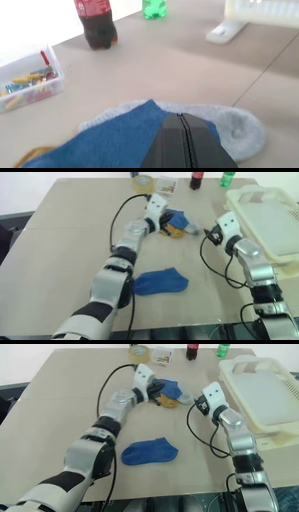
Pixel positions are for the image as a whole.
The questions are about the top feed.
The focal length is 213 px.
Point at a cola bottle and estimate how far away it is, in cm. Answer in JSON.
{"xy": [94, 14], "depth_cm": 37.9}
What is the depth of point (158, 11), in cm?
53.4
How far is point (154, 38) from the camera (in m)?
0.45
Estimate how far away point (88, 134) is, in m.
0.20
